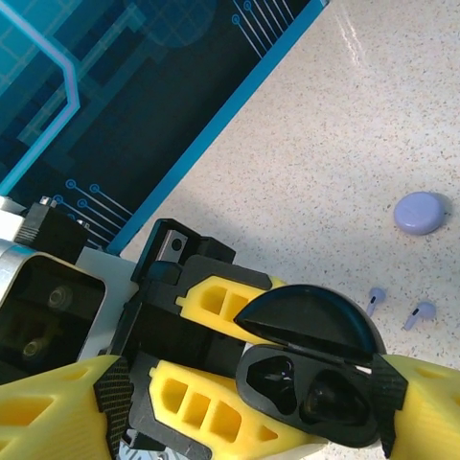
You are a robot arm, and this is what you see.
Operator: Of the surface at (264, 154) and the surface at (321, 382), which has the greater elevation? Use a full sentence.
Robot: The one that's higher is the surface at (321, 382).
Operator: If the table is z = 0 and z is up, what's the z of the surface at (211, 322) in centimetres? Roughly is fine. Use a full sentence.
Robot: Measured up from the table, the surface at (211, 322) is at 27 cm.
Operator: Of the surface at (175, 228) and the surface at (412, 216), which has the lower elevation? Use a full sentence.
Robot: The one that's lower is the surface at (412, 216).
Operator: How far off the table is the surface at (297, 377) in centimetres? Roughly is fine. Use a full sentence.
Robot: Measured up from the table, the surface at (297, 377) is at 27 cm.
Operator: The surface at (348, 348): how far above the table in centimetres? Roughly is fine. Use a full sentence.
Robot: Measured up from the table, the surface at (348, 348) is at 27 cm.
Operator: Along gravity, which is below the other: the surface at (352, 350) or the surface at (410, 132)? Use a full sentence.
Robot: Of the surface at (352, 350) and the surface at (410, 132), the surface at (410, 132) is lower.
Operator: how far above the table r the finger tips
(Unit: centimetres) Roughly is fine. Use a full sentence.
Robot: The fingertips are 29 cm off the table.
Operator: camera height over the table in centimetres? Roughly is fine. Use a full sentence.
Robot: The lens's height over the table is 37 cm.
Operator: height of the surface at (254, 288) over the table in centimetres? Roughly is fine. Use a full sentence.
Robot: Measured up from the table, the surface at (254, 288) is at 27 cm.
